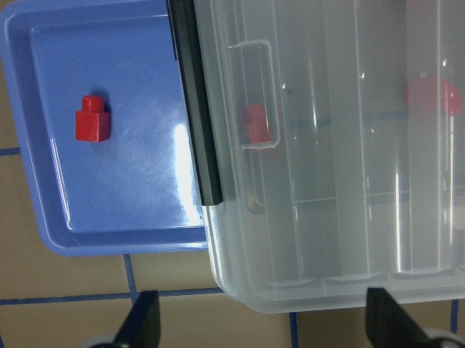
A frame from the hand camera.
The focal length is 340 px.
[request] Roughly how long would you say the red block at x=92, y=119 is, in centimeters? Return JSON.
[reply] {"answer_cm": 6}
